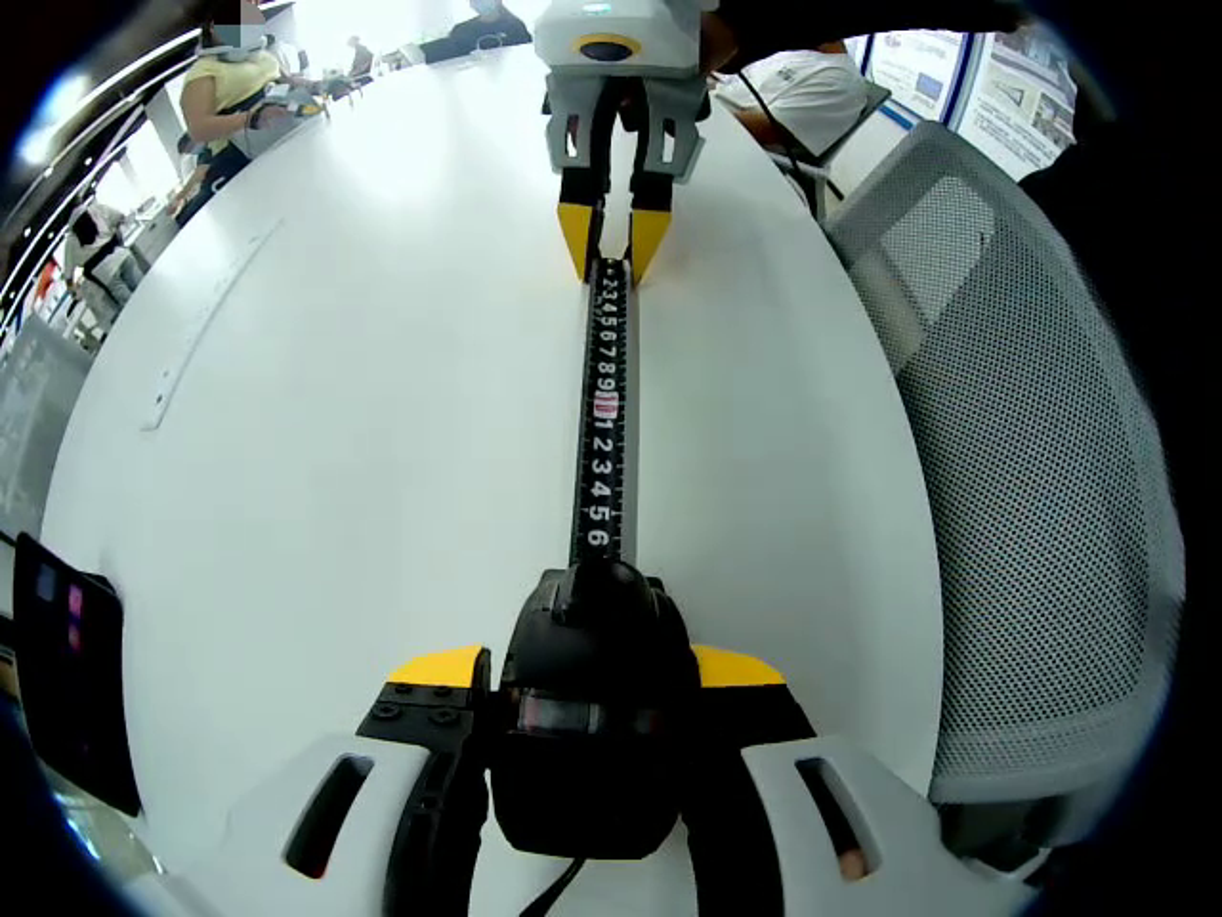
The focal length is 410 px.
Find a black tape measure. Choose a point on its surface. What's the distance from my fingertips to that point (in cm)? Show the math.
Where the fingertips would meet: at (613, 656), depth ≈ 11.6 cm
Black tape measure: at (604, 390), depth ≈ 19.4 cm
Ahead = object depth - fingertip depth = 19.4 - 11.6 = 7.8 cm
Right of the fingertips ≈ -0.3 cm
Down from the fingertips ≈ -9.5 cm
Straight-line distance = sqrt(ahead^2 + right^2 + down^2) = sqrt(7.8^2 + (-0.3)^2 + (-9.5)^2) = 12.3 cm
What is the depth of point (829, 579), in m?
0.17
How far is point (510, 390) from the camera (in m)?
0.21
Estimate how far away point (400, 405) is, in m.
0.20
